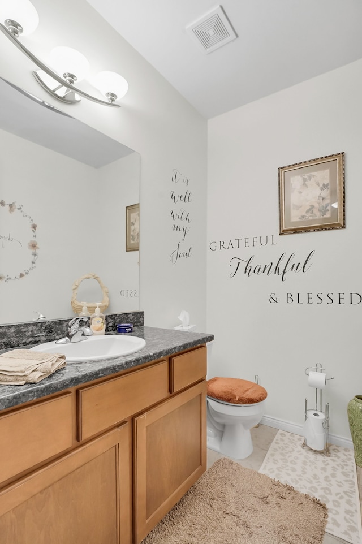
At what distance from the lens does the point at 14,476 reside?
0.78m

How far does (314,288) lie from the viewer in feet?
7.20

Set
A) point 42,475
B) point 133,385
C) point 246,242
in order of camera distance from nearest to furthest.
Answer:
1. point 42,475
2. point 133,385
3. point 246,242

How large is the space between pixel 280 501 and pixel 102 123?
2354 mm

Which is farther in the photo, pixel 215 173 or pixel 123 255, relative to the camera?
pixel 215 173

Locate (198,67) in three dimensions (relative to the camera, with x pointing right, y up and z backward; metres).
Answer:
(0.13, 1.53, -2.12)

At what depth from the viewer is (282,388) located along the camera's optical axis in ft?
7.57

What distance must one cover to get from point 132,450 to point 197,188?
2.11 meters

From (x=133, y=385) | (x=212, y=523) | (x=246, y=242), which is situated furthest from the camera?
(x=246, y=242)

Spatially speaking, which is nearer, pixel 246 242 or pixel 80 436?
pixel 80 436

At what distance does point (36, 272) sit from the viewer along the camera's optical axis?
4.50 ft

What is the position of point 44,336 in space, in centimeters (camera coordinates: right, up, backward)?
(-67, -32, -139)

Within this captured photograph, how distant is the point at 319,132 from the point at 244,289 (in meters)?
1.37

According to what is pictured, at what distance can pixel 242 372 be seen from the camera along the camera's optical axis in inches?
98.3

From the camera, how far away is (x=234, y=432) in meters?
1.95

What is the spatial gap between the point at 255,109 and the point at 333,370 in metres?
2.23

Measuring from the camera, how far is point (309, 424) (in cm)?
202

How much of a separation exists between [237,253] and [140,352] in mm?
1581

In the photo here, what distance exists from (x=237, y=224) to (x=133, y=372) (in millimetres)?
1788

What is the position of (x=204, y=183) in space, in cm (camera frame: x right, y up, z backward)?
(22, 84, -271)

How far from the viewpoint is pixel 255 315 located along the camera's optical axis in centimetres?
244

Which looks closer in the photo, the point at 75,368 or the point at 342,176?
the point at 75,368

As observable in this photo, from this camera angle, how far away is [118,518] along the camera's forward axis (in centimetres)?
107
